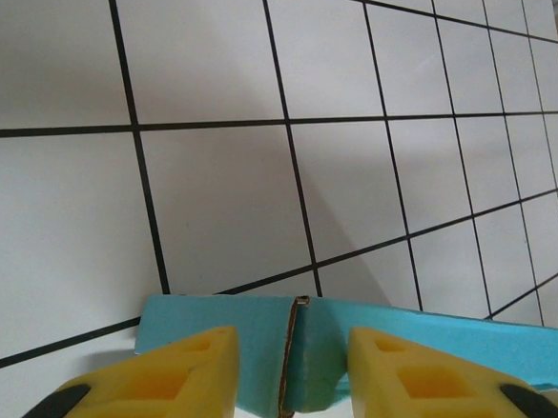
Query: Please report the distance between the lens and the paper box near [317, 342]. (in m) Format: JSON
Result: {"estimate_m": 0.088}
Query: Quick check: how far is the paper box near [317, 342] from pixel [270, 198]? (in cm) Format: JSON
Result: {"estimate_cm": 16.1}
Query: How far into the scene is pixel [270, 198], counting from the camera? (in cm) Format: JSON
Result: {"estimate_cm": 24.4}
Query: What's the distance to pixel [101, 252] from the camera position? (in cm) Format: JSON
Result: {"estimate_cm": 18.9}
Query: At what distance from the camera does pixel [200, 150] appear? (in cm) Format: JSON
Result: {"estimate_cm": 22.2}
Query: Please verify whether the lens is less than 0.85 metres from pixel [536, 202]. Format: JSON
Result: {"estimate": true}
